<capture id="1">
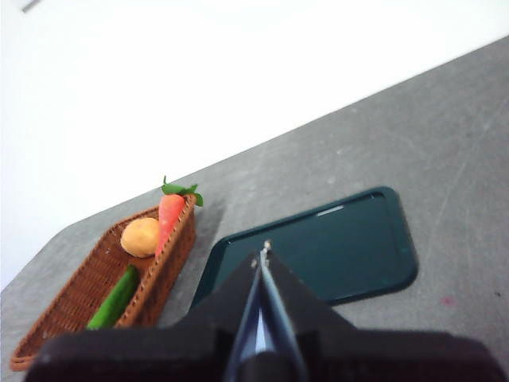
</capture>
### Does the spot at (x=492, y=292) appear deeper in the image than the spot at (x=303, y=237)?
No

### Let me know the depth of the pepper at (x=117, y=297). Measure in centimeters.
About 49.2 cm

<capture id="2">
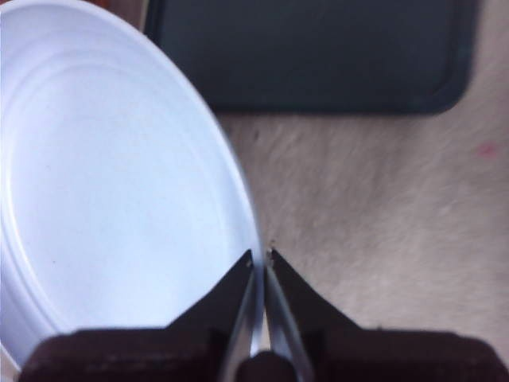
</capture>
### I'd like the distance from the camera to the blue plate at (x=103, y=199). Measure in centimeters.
About 17.6 cm

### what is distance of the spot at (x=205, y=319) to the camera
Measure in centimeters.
About 8.3 cm

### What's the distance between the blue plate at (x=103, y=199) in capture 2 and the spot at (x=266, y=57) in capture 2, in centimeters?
About 17.7 cm

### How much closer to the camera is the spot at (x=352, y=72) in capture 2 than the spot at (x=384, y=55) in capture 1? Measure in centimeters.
40.8 cm

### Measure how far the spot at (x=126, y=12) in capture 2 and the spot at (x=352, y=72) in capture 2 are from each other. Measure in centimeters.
About 22.9 cm

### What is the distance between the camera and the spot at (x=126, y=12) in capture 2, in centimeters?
About 34.6 cm

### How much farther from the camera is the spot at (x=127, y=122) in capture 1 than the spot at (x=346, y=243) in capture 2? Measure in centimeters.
56.3 cm

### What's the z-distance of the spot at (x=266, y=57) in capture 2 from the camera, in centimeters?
About 28.7 cm

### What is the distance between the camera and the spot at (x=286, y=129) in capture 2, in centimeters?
About 27.9 cm

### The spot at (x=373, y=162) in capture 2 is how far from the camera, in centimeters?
About 25.3 cm

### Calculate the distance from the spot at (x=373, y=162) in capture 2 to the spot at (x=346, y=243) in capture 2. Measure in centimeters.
About 6.1 cm

